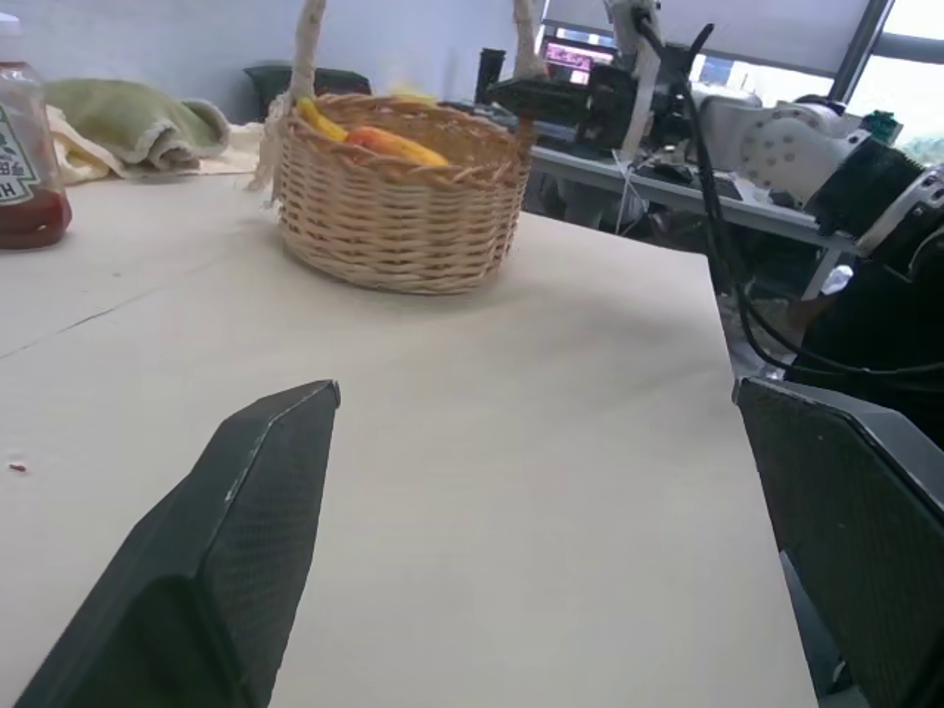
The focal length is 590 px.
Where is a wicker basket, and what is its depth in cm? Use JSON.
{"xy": [378, 221], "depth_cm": 39.3}
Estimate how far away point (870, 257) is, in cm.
38.6
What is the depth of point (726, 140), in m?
0.398
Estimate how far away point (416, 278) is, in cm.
41.8
